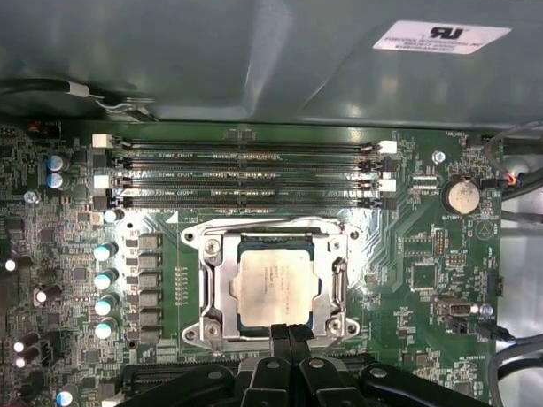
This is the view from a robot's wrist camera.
**Would the coin battery @ (462, 195) be farther from the viewpoint than the case wall @ (252, 51)?
(A) Yes
(B) No**
(A)

**Which of the spot at pixel (125, 44) or the silvery cpu cover @ (224, 283) is the shorter distance from the camera?
(A) the silvery cpu cover @ (224, 283)
(B) the spot at pixel (125, 44)**
(B)

**Range to the spot at pixel (397, 373)?
(A) 0.055 m
(B) 0.108 m**
(B)

**Quick sanity check: the green motherboard @ (410, 256) more than 0.4 m out from the camera?
(A) Yes
(B) No**
(B)

**Please report the distance between the lens and the spot at pixel (433, 278).
(A) 0.453 m
(B) 0.214 m
(C) 0.101 m
(D) 0.048 m**
(B)

